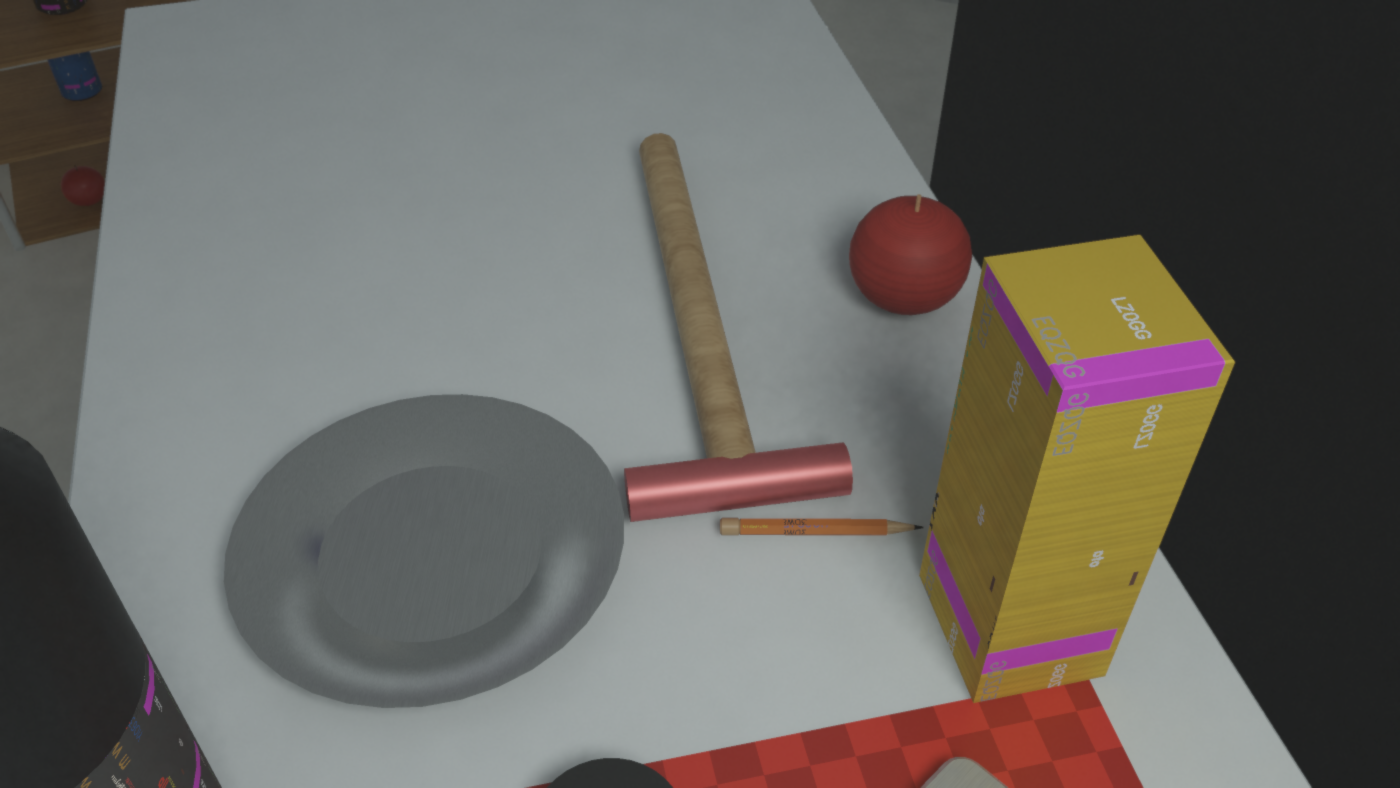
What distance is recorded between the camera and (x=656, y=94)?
35.77 inches

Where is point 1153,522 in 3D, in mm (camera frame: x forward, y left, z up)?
(494, -174, -49)

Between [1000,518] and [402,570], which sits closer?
[1000,518]

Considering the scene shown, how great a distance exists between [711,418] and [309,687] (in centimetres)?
23.1

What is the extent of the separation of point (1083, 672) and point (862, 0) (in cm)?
238.1

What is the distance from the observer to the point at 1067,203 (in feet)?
3.46

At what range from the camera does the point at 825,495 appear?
636 mm

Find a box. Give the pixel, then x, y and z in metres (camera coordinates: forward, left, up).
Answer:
(1064,459), at (0.453, -0.128, -0.023)

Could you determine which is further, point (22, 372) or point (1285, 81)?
point (22, 372)

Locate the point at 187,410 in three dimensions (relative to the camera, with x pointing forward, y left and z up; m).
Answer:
(0.690, 0.275, -0.009)

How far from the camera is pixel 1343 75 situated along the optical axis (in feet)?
2.35

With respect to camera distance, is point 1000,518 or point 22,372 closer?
point 1000,518

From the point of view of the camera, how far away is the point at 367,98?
90.4cm

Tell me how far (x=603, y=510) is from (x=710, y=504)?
5.2 centimetres

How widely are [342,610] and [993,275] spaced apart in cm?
33.2

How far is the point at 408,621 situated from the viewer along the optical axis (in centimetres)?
59.0

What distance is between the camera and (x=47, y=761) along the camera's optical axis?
0.35 m

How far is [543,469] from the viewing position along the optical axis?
64.7 cm

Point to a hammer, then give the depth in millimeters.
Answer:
(714, 385), 668 millimeters
